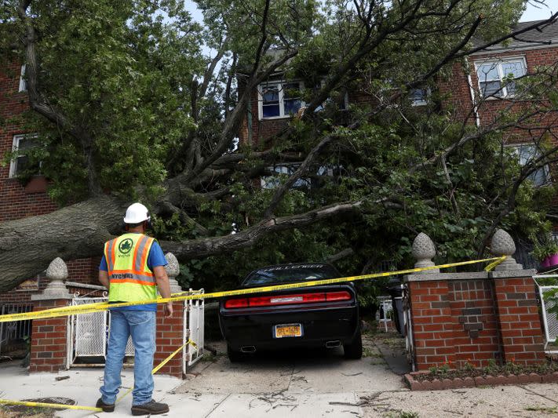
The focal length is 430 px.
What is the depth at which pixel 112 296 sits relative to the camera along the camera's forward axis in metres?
3.96

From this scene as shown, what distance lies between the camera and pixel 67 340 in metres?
5.67

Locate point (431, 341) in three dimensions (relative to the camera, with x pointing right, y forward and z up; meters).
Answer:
(1.69, 4.82, -1.48)

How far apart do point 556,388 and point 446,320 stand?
1166 millimetres

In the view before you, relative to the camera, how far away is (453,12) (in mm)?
10590

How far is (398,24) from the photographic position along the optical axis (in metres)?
9.24

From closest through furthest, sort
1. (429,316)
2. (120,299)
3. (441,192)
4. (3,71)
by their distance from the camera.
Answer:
(120,299)
(429,316)
(441,192)
(3,71)

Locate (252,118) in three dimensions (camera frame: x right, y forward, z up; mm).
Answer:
(-917, 14822, 3123)

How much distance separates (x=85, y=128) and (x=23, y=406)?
15.8 ft

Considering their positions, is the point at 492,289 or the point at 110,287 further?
the point at 492,289

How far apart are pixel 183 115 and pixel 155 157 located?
1110mm

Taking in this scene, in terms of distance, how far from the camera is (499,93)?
13.3 m

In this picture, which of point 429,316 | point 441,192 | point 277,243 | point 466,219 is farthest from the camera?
point 277,243

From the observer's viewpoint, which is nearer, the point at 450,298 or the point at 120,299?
the point at 120,299

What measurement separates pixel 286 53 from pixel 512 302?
8.38m

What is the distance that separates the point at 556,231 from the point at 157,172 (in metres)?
11.5

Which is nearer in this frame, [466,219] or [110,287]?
[110,287]

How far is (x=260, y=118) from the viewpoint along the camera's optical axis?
48.9 ft

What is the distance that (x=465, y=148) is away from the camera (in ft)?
34.0

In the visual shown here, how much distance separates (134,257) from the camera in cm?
397

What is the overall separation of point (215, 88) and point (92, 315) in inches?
354

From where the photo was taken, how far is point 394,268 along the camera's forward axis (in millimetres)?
11646

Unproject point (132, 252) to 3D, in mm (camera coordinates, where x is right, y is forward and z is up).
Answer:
(-1354, 3978, -398)
